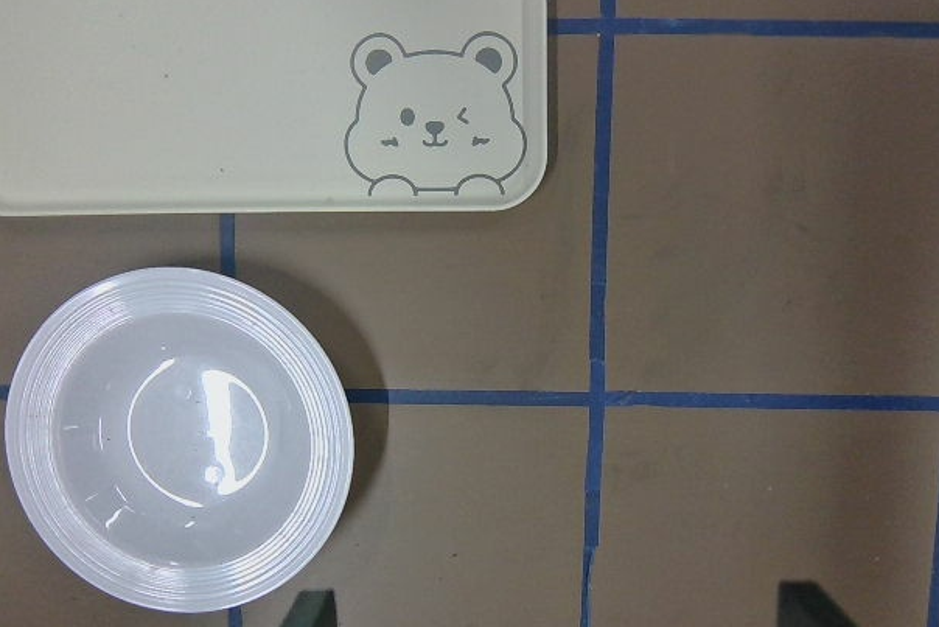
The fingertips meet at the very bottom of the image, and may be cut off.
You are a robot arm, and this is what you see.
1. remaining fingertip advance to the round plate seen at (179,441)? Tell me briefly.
Around 12.7 in to go.
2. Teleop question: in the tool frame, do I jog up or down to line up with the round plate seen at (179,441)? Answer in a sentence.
You'd move down.
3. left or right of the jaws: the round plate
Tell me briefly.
From what I can see, left.
